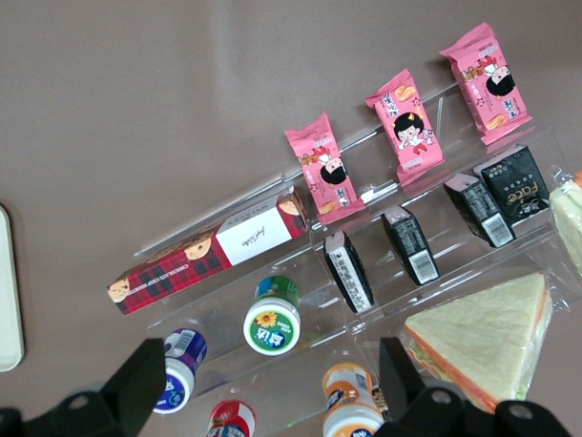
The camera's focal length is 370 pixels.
Depth estimate for the spot at 104,273, please. No need to be exact.
0.54 m.
Guess how far the spot at 100,121 is from the lens. No need to be exact.
0.49 m.
Along the viewing direction, how far away is the spot at 298,129? No need to be exact.
0.48 m.
distance camera the spot at 244,97
No need to be exact.
0.48 m.
Check whether the distance from the camera to the spot at 105,239 is below 0.2 m. (Y/N)
N.
how far between the spot at 210,179 and the spot at 100,121
No need to be exact.
0.17 m.
distance from camera to the spot at 40,206? No need to be exact.
0.52 m.
